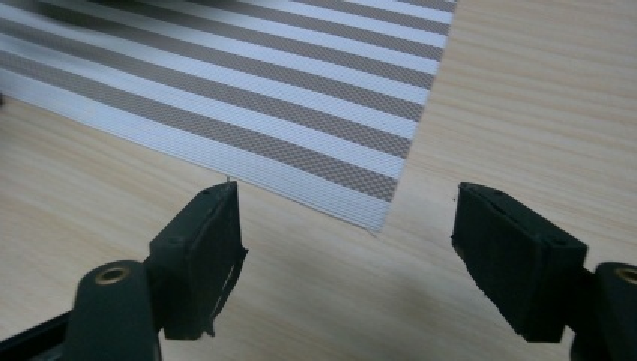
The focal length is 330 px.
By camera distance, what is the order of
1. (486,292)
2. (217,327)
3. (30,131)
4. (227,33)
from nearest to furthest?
(486,292), (217,327), (30,131), (227,33)

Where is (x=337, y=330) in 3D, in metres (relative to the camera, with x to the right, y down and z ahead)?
(0.007, 0.052, 0.114)

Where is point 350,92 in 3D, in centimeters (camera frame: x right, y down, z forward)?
(1.7, -4.5, 16.7)

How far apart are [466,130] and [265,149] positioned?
95 millimetres

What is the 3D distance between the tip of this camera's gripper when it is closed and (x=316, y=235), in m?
0.025

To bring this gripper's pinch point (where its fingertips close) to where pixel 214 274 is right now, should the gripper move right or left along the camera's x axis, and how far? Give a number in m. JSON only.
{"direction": "left", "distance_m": 0.033}

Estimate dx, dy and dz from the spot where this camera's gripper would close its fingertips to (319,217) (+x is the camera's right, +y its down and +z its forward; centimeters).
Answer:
(-0.8, 0.7, 2.3)

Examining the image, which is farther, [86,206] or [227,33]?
[227,33]

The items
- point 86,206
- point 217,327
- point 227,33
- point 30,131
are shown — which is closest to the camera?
point 217,327

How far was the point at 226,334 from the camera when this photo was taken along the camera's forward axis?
11.4 centimetres

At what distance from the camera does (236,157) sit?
5.89 inches

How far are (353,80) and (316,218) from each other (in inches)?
3.14

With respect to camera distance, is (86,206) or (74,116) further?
(74,116)

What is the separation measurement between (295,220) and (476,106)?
107mm

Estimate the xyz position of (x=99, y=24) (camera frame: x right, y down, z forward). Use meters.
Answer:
(-0.135, -0.097, 0.200)

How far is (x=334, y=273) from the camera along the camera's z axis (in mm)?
124

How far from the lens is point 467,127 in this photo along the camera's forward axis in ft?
0.509

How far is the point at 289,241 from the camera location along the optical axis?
5.13 inches

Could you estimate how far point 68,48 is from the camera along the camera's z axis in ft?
0.624

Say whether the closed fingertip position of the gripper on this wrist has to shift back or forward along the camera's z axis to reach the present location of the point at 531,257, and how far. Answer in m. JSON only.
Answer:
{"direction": "back", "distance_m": 0.046}

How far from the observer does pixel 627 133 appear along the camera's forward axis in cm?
14.9

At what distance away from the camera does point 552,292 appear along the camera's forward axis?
0.216 feet

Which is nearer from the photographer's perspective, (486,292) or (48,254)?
(486,292)

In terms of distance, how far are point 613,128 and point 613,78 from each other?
0.034 m

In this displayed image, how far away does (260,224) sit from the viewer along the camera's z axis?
0.134 m

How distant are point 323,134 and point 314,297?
74 millimetres

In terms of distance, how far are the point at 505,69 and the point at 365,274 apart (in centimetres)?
13.4
